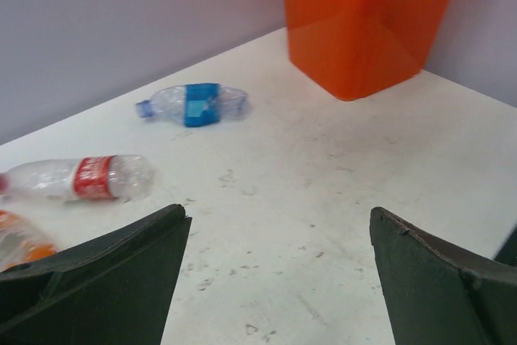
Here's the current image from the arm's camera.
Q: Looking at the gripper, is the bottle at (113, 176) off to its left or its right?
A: Relative to my fingers, the bottle at (113, 176) is on my left.
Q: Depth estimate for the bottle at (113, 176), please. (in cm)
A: Relative to the camera, the bottle at (113, 176) sits at a depth of 44.2 centimetres.
